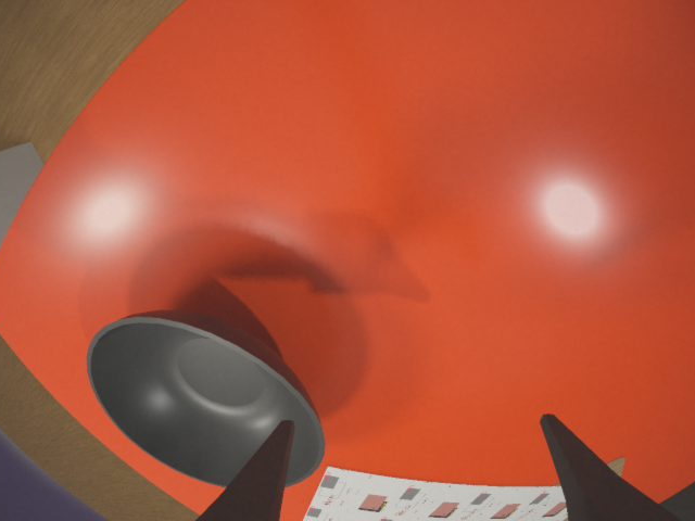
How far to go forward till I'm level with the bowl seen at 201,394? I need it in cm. The bowl seen at 201,394: 6.5 cm.
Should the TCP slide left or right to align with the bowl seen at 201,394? The bowl seen at 201,394? left.
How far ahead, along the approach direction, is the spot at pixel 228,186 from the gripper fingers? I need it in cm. About 6.6 cm along the axis.
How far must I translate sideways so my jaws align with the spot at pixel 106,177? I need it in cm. It comes to 15.7 cm left.
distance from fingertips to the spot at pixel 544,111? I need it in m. Close to 0.139 m.
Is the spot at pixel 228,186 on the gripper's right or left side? For the spot at pixel 228,186, it's left.
